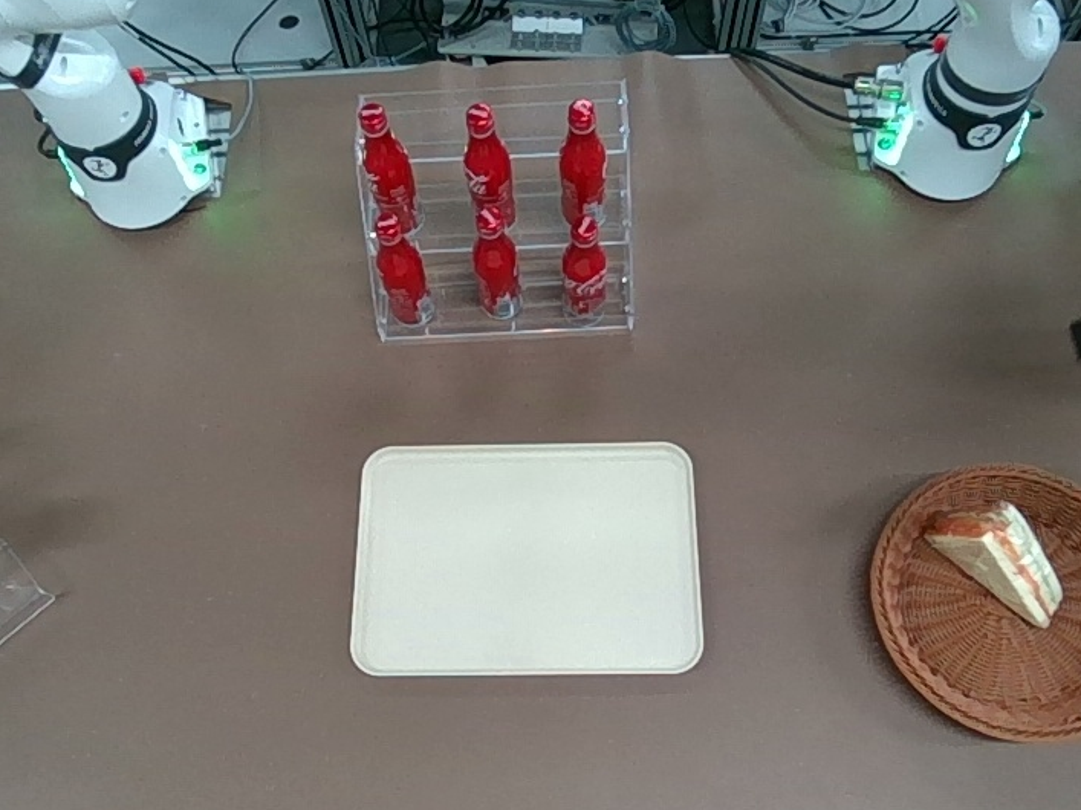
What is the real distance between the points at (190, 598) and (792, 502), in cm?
67.7
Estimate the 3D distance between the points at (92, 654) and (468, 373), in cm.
52.3
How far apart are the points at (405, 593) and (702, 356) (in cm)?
44.4
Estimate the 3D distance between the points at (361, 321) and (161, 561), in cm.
37.0
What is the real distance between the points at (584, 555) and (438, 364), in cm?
29.9
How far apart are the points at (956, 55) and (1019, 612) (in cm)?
61.1
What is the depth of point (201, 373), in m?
1.23
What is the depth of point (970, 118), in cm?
115.2
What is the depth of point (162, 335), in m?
1.25
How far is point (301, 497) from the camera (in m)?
1.16
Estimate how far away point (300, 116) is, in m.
1.37
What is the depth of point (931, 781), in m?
1.01
